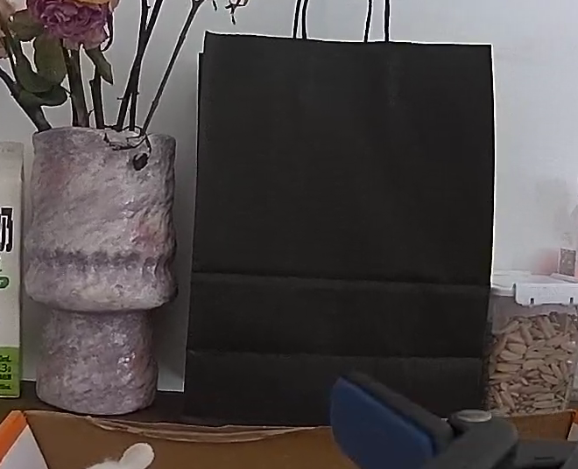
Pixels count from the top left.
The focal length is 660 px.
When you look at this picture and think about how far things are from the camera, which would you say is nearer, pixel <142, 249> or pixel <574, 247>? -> pixel <142, 249>
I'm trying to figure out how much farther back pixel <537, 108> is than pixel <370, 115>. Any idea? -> around 11.5 cm
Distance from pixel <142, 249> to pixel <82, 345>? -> around 9.5 cm
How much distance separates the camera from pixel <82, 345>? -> around 51.5 cm
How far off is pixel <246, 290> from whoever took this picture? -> around 52.1 cm
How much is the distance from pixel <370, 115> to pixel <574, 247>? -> around 26.4 cm
